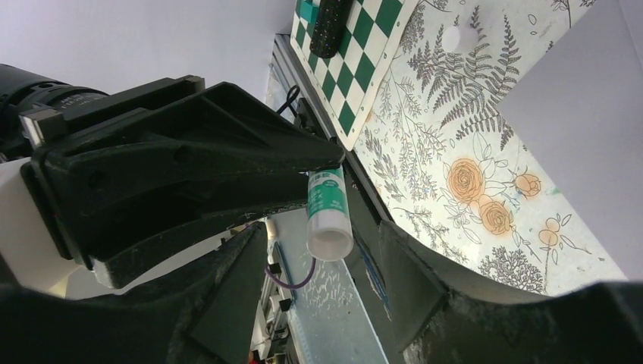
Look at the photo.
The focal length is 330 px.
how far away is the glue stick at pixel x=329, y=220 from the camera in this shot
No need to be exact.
14 cm

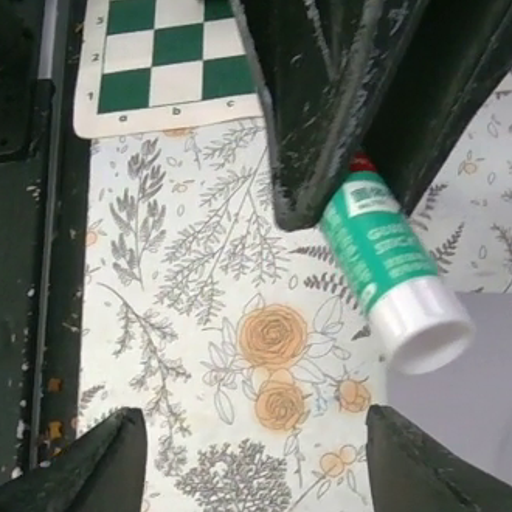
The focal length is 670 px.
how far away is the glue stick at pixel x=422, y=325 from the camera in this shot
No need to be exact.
13 cm

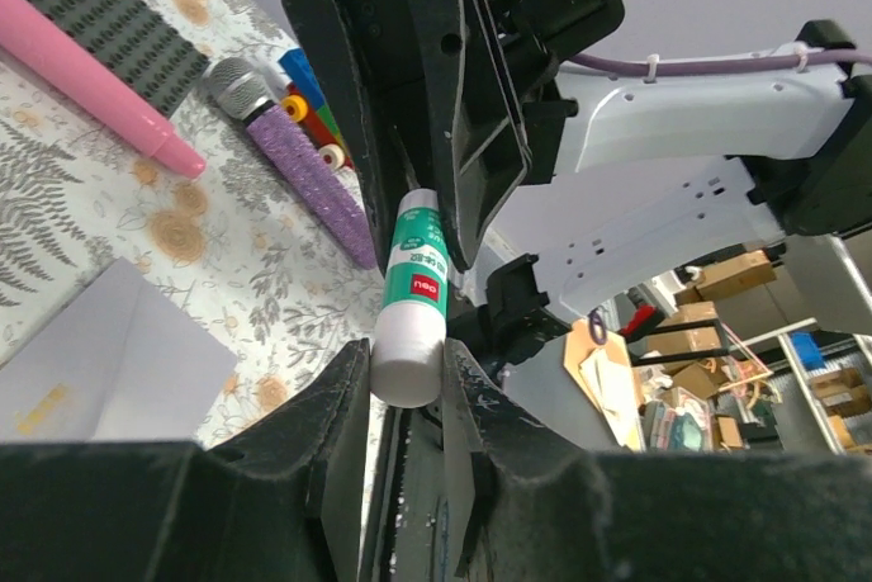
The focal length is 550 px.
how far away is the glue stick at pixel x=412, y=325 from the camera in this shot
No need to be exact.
14 cm

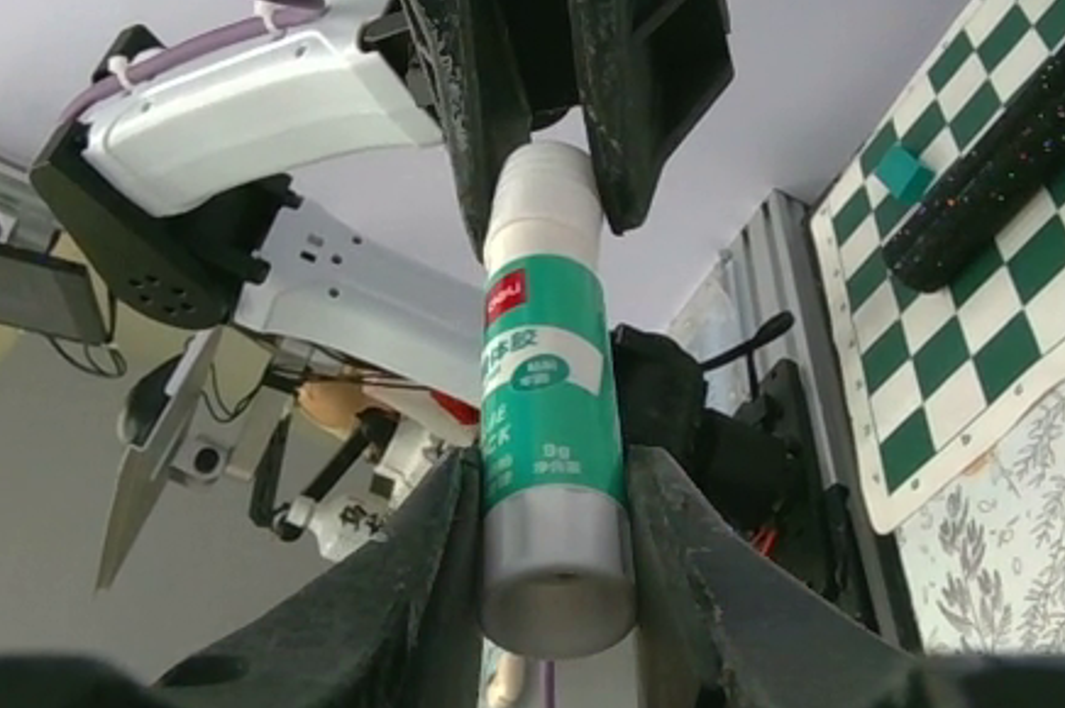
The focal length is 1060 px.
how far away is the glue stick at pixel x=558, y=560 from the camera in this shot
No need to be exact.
12 cm

